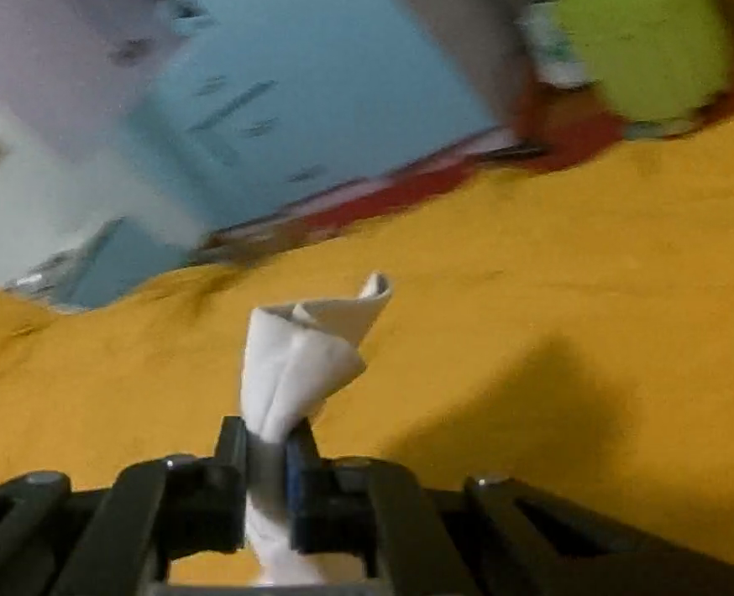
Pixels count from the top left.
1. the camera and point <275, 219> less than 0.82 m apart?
no
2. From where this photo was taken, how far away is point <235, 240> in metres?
Point <235, 240> appears at a camera distance of 2.12 m.
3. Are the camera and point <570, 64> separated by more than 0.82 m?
yes
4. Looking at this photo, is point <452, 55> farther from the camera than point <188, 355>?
yes
